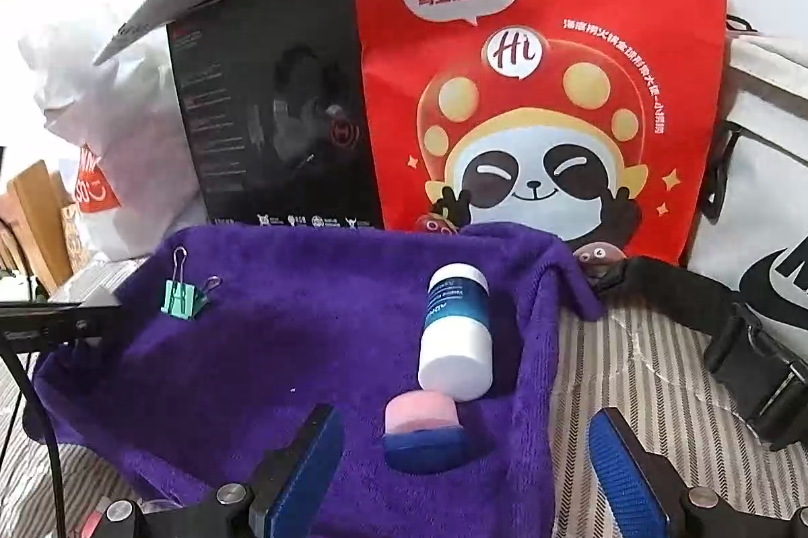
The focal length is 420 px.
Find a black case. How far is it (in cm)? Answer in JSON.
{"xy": [268, 57], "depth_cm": 25.2}
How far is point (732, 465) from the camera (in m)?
0.17
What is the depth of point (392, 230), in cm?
28.0
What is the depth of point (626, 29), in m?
0.19
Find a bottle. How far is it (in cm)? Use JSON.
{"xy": [455, 346], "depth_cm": 19.1}
